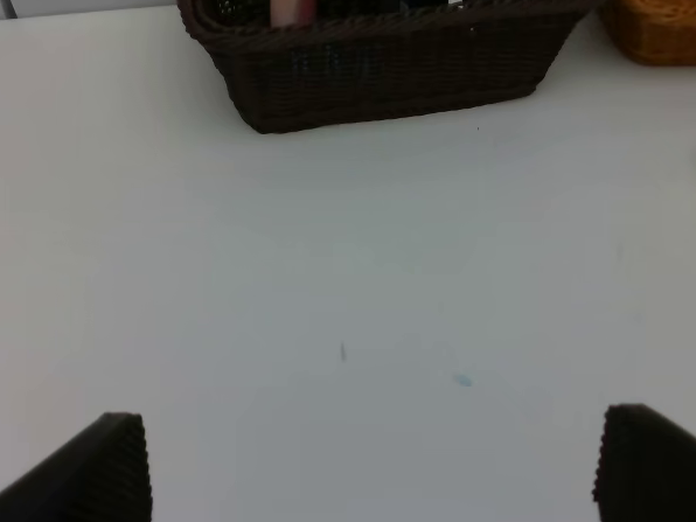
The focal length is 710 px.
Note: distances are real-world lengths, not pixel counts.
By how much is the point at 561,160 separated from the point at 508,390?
0.202m

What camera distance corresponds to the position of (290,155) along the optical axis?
0.519m

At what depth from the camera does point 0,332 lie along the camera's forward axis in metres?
0.418

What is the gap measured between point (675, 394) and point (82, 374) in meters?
0.332

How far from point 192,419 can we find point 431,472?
0.130 meters

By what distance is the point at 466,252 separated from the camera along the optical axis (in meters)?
0.463

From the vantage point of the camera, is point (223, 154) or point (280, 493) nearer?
point (280, 493)

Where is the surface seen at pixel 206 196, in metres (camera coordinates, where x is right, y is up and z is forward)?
(-0.098, 0.044, 0.492)

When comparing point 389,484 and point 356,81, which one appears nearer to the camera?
point 389,484

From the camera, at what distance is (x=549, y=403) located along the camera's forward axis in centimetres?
39.3

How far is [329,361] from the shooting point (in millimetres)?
409

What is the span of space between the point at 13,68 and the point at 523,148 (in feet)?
1.347

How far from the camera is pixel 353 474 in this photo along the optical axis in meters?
0.365

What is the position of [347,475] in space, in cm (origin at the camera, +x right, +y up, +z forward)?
(0.0, -11.0, 36.5)

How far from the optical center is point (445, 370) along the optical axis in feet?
1.330

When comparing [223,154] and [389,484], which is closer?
[389,484]

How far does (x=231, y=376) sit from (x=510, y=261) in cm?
19.2

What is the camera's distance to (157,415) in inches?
15.19

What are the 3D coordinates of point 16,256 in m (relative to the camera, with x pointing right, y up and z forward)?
(-0.210, 0.003, 0.455)

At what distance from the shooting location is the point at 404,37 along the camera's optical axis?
46.3cm

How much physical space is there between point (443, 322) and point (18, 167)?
0.318 m
